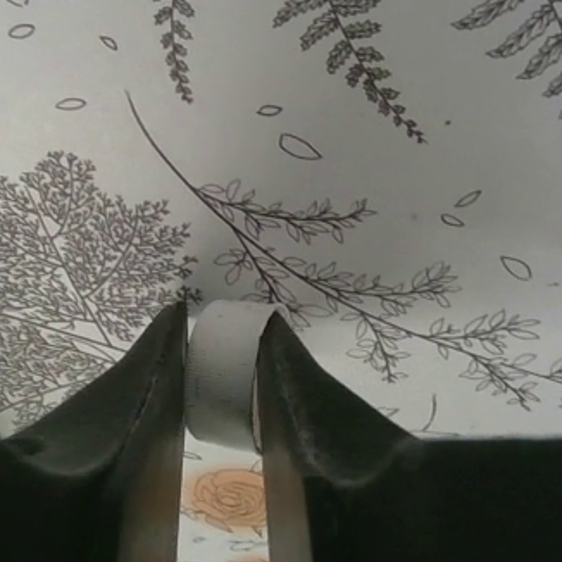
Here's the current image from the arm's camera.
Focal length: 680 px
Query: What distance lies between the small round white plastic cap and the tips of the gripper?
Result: 1.7 cm.
